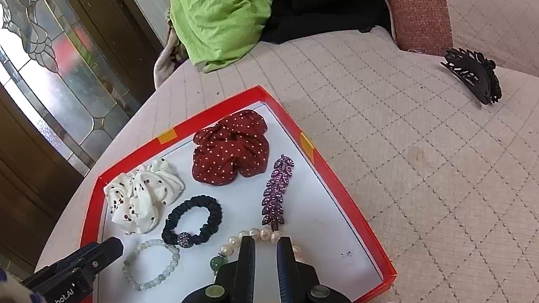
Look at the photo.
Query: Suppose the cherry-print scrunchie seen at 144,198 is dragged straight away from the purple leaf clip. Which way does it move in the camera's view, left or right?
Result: left
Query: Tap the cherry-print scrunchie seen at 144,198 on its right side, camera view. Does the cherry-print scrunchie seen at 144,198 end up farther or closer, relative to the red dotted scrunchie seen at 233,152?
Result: farther
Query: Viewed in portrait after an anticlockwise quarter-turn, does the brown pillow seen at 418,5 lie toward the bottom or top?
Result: top
